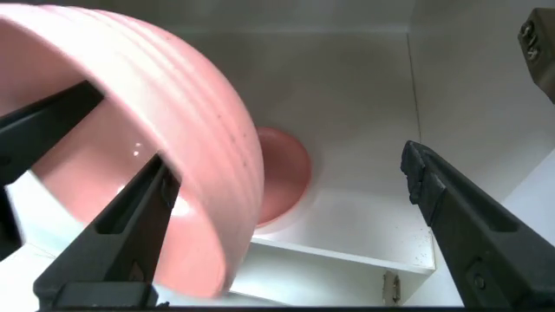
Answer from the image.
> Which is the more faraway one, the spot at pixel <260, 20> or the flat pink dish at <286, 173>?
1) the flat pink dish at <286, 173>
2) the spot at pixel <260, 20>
2)
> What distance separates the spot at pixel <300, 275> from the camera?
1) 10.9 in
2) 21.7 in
2)
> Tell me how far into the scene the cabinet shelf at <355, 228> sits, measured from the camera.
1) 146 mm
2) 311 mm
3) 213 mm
2)
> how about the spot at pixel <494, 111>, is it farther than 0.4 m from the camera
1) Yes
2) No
2)
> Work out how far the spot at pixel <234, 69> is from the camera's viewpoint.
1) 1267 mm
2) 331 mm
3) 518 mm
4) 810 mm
3)
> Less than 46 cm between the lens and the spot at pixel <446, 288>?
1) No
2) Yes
2)
